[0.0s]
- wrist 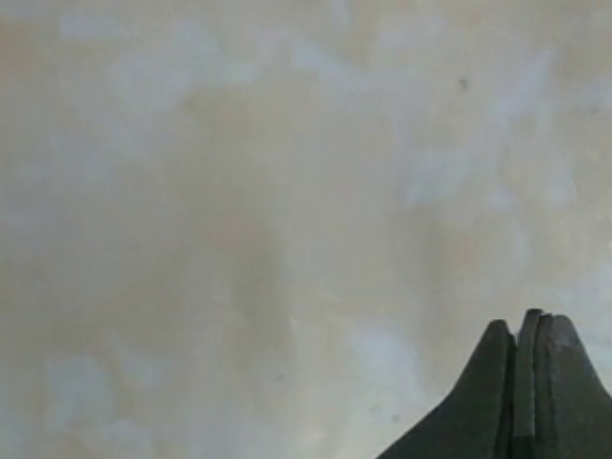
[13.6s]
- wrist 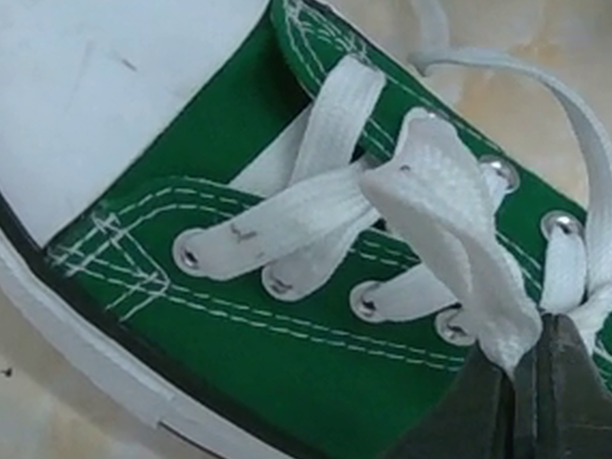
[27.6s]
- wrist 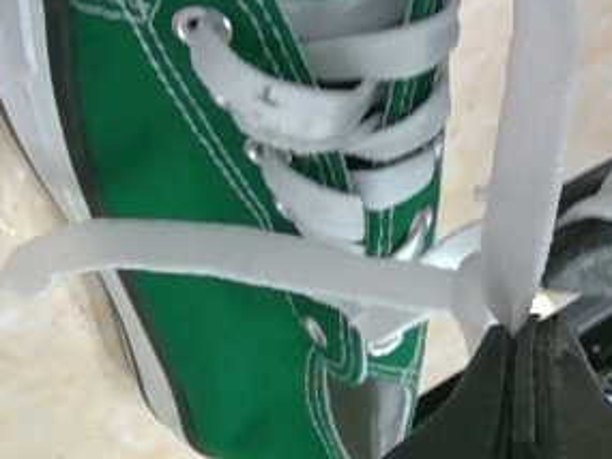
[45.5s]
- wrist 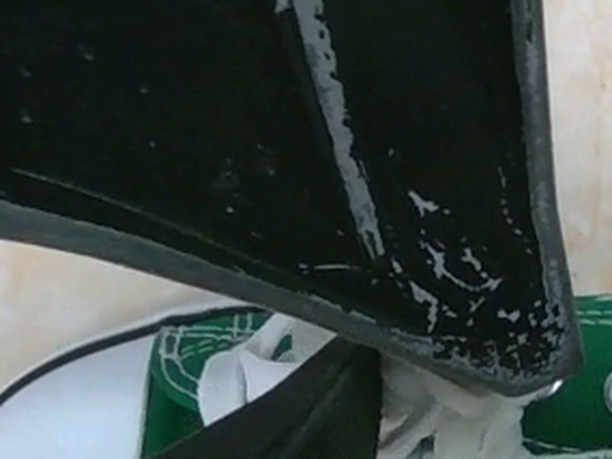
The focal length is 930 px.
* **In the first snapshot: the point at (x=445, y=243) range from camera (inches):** 8.6
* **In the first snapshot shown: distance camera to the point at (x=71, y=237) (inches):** 8.4
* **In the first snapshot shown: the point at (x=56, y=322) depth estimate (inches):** 8.5
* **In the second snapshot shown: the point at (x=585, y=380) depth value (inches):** 4.4
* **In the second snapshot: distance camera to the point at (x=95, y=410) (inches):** 8.3
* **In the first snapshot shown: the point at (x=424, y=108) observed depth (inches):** 8.5
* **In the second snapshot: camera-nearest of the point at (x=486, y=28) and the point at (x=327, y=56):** point at (x=327, y=56)
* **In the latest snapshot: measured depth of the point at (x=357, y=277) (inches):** 4.5
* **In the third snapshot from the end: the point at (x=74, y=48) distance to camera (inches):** 7.4
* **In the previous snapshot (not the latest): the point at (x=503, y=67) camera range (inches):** 11.7
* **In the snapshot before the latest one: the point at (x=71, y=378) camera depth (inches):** 11.0
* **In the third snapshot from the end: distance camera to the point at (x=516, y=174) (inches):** 7.0
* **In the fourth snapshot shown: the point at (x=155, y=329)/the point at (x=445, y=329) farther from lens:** point at (x=155, y=329)
